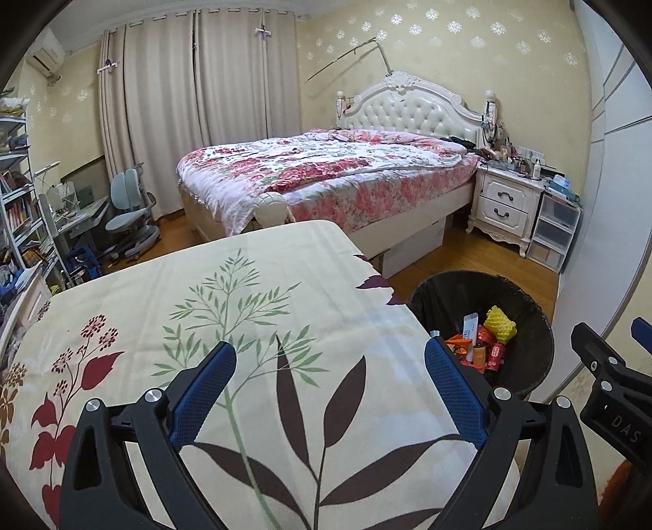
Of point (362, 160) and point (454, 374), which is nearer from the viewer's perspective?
point (454, 374)

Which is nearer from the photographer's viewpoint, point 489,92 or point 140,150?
point 489,92

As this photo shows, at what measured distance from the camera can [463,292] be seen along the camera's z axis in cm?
44.3

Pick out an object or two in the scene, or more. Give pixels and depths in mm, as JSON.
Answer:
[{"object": "leaf-print tablecloth", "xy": [245, 310], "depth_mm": 285}, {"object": "trash bin", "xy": [526, 367], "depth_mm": 292}]

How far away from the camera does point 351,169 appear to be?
2.961 feet

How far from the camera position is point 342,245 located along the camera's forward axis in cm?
40.5

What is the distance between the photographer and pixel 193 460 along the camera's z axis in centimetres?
13.7

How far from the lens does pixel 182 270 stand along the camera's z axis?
36.6 cm

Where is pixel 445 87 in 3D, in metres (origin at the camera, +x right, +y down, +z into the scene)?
(1.092, -1.728, 1.643)

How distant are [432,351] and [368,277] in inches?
9.12

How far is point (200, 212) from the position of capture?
1.554 meters

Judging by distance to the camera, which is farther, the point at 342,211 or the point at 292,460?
the point at 342,211

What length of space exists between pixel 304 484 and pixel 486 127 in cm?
234.0

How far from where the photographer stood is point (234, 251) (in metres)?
0.405

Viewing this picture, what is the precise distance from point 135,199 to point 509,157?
3.353 m

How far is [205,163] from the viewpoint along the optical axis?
4.684 ft

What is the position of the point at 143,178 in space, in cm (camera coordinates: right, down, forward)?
(-200.8, -104.3, 203.2)

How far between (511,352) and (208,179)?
1.272 metres
